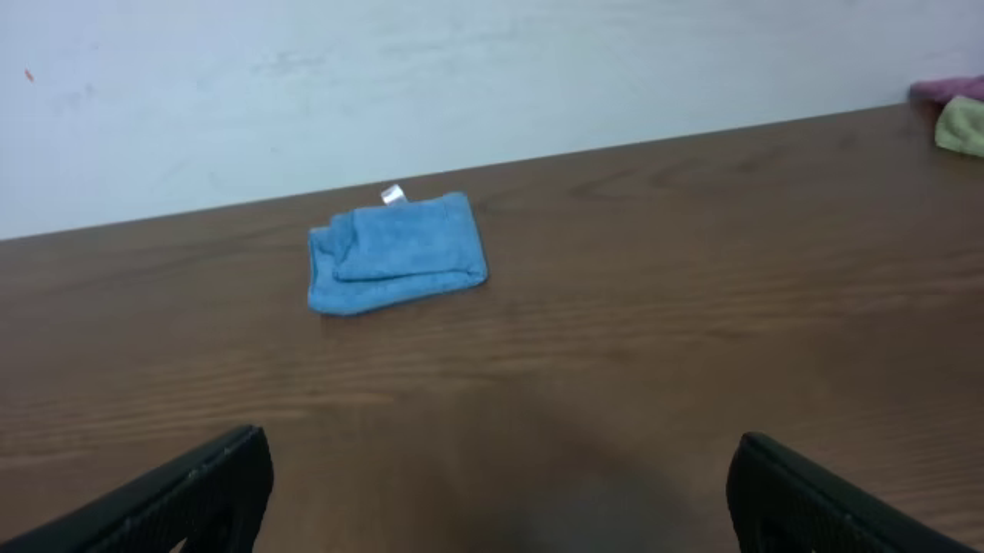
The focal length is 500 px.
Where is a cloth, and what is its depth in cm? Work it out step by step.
Location: (397, 254)
Edges: (312, 271), (477, 233)
Span in pixels = √((477 − 312)² + (271 − 233)²) = 169 px
Actual span ≈ 15.6 cm
Depth = focal length × actual span / span in pixels = 500 × 15.6 / 169 = 46.2 cm
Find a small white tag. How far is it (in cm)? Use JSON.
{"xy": [391, 194], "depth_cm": 52.8}
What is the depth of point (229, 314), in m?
0.46
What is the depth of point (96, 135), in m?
0.58
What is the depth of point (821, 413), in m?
0.32
